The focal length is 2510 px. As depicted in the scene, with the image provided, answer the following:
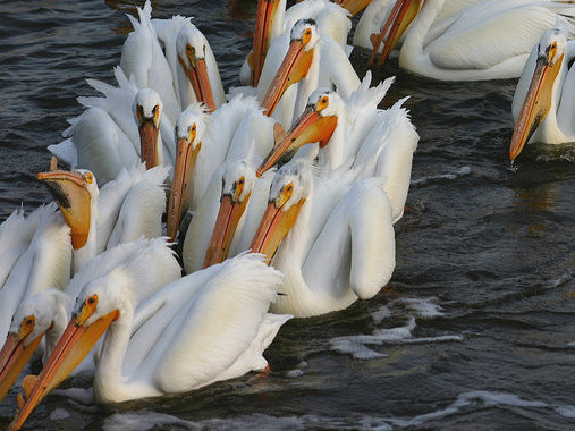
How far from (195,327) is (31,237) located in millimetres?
1733

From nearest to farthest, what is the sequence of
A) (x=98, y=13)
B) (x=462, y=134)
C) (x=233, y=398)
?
(x=233, y=398) < (x=462, y=134) < (x=98, y=13)

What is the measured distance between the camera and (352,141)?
12511 mm

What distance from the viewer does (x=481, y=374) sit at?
32.2 feet

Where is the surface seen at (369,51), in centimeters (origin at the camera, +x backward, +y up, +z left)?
(-1758, 115, -57)

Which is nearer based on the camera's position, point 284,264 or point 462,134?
point 284,264

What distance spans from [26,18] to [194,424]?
10.3 m

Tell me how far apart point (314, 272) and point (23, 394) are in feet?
6.16

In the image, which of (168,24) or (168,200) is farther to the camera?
(168,24)

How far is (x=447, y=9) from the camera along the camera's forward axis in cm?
1692

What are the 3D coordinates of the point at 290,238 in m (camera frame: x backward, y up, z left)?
(-10.91, -0.10, -0.01)

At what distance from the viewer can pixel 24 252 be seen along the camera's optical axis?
35.7ft

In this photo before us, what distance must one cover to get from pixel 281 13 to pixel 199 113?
11.0ft

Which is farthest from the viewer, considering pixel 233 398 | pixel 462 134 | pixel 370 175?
pixel 462 134

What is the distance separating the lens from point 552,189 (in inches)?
524

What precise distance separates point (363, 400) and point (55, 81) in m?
7.66

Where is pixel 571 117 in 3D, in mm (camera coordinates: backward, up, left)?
(-14310, 560, -1618)

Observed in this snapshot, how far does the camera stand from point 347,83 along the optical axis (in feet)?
46.5

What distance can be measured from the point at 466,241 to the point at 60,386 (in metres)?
2.83

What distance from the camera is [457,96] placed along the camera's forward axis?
15907mm

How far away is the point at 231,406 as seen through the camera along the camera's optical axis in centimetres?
962

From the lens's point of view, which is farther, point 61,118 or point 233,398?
point 61,118

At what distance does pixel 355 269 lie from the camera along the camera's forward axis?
10604 millimetres
